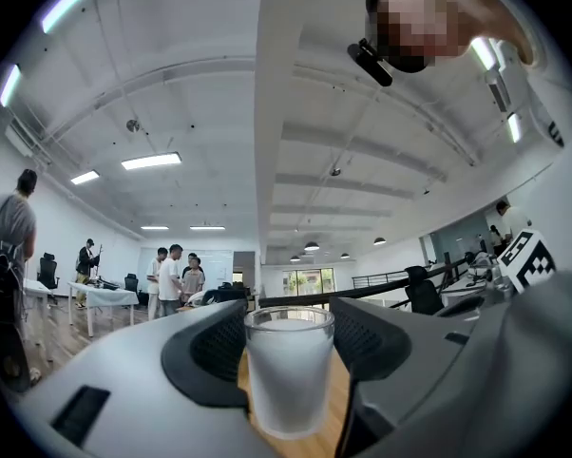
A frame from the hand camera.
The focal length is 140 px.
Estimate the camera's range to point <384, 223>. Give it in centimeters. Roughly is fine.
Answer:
606 centimeters
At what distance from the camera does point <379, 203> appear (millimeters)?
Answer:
5057 millimeters
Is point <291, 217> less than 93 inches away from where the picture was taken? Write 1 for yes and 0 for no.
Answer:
0
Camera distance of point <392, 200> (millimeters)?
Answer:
4743 millimeters
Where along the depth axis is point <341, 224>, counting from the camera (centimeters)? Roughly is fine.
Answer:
644 centimeters
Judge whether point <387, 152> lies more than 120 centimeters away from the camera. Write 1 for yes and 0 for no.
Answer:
1
